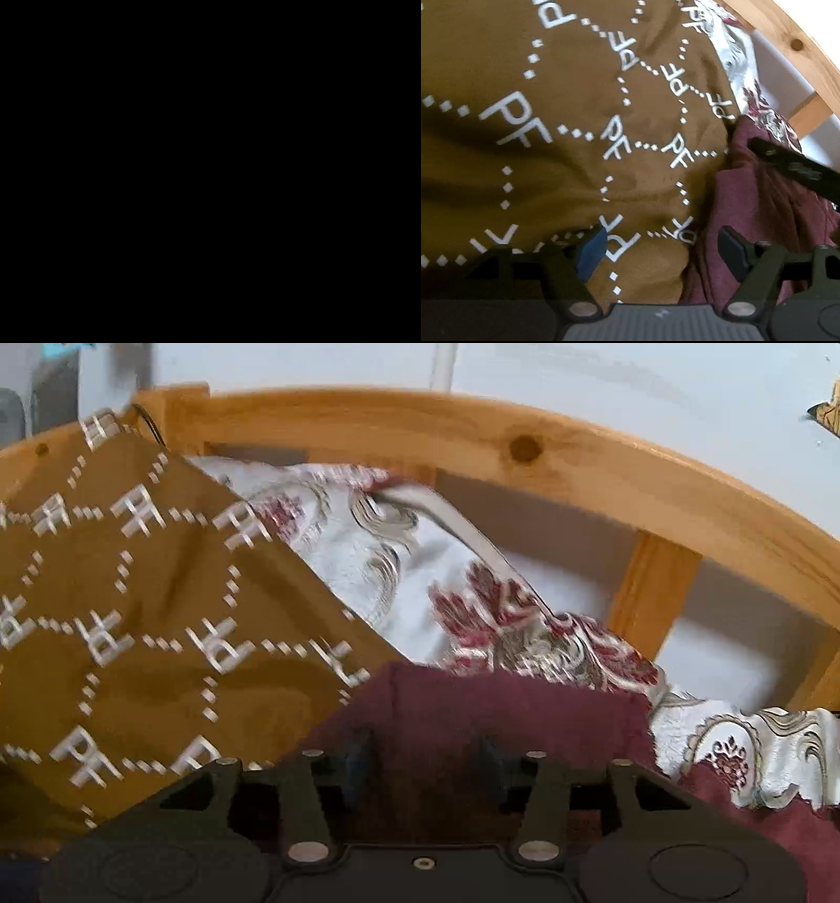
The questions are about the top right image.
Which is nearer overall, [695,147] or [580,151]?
[580,151]

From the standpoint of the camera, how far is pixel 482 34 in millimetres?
105

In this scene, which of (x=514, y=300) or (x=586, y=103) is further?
(x=586, y=103)

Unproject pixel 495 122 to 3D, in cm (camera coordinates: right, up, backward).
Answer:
(-6.4, 2.2, -11.5)

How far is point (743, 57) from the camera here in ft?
1.01

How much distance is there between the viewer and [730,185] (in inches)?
7.99

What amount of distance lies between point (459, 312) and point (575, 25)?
0.15m

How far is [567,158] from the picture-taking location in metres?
0.15

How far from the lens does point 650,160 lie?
206 millimetres

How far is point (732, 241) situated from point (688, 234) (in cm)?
9.3

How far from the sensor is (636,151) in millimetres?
197

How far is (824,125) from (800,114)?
0.06 m

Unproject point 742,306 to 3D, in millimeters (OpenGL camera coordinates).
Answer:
(27, -35, -57)

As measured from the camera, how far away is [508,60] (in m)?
0.12

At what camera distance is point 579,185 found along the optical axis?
0.520 ft

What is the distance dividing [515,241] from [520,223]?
0.033 ft

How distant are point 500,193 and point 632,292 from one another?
9.8 cm

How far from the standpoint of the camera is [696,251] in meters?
0.20

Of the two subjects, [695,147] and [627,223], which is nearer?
[627,223]

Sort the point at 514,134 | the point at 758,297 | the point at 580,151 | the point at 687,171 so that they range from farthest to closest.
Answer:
the point at 687,171
the point at 580,151
the point at 514,134
the point at 758,297

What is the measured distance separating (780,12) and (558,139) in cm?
33.3

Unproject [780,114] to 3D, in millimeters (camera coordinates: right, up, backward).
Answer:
(239, 90, -379)

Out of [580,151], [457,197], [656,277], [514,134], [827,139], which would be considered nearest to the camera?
[457,197]
